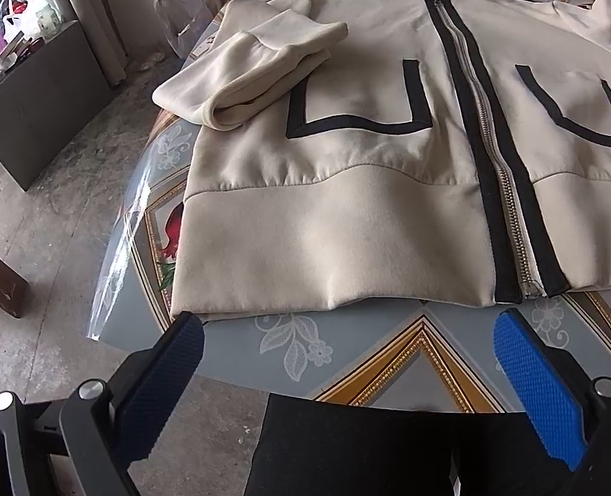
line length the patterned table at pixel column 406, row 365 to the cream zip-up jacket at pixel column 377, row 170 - 4.8 inches
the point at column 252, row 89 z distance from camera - 11.5 inches
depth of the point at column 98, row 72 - 46.2 inches
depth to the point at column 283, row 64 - 11.7 inches
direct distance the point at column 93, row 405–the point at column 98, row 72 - 60.9 inches
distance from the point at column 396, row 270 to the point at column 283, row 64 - 8.6 inches
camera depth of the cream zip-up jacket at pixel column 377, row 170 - 9.0 inches
